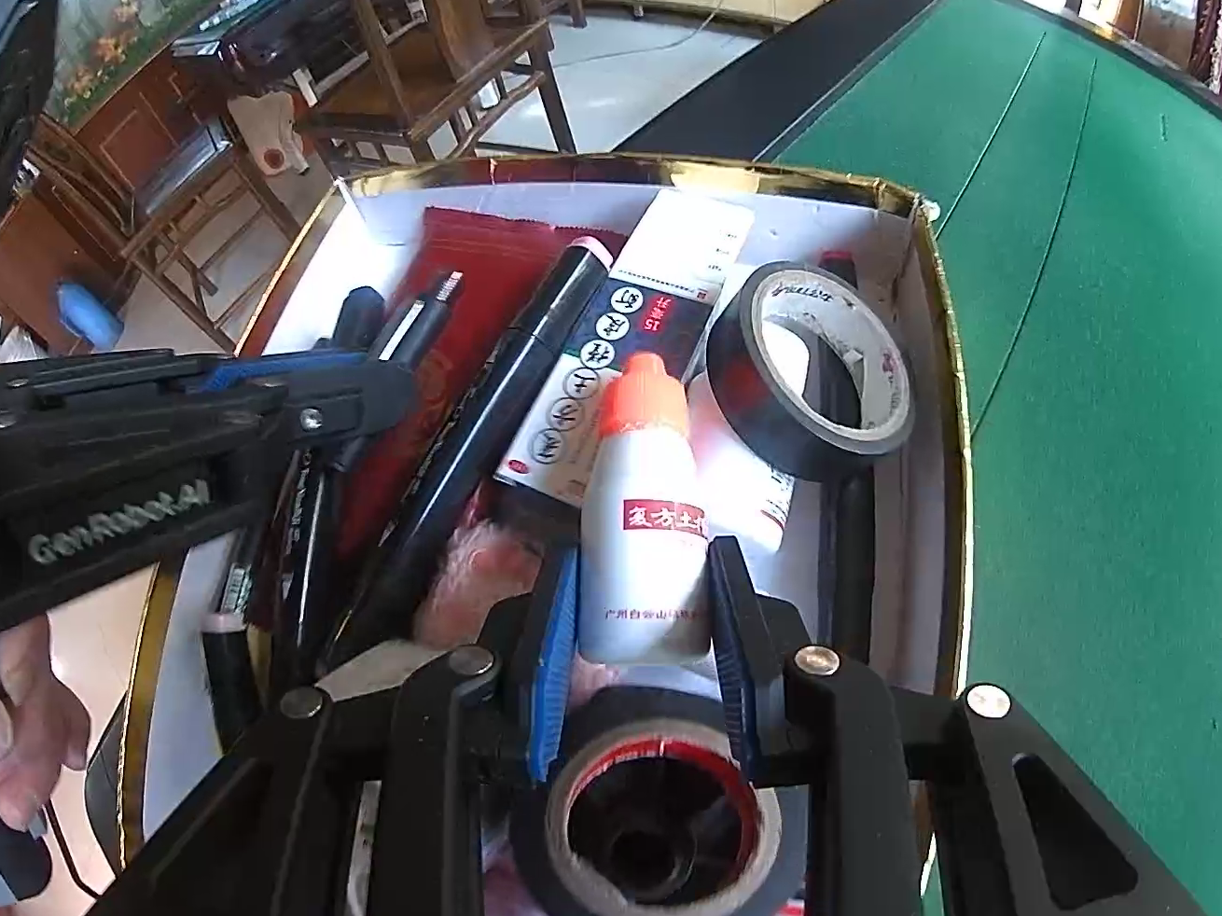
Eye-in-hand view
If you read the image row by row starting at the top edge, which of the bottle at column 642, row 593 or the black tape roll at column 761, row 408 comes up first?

the black tape roll

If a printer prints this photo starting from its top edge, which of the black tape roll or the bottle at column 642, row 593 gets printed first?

the black tape roll

